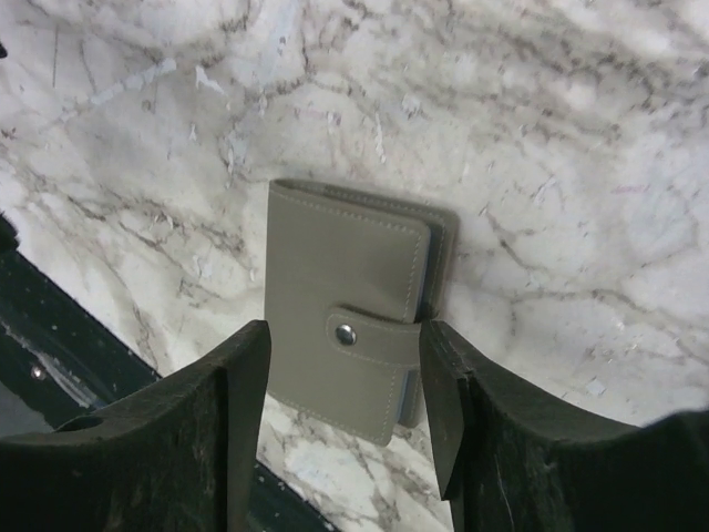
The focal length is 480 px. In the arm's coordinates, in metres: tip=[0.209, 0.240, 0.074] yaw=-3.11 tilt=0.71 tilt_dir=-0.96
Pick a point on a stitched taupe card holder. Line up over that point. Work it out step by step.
Stitched taupe card holder: at (359, 244)
Where the gripper would land: (397, 285)
Gap right in the image ≈ -0.017 m
Gap up in the image ≈ 0.015 m
Image right, in the arm's axes = (cos(yaw), sin(yaw)) = (cos(-3.11), sin(-3.11)) = (-1.000, -0.032)
Image up, in the arm's axes = (-sin(yaw), cos(yaw)) = (0.032, -1.000)
Move = gap right × image right + gap up × image up = -0.017 × (-1.000, -0.032) + 0.015 × (0.032, -1.000) = (0.017, -0.014) m
New position = tip + move = (0.209, 0.240) + (0.017, -0.014) = (0.226, 0.226) m
Distance to move = √(0.017² + (-0.014)²) = 0.022 m
Lined up to begin with (within 0.02 m)? 0.022 ≥ 0.02, so no
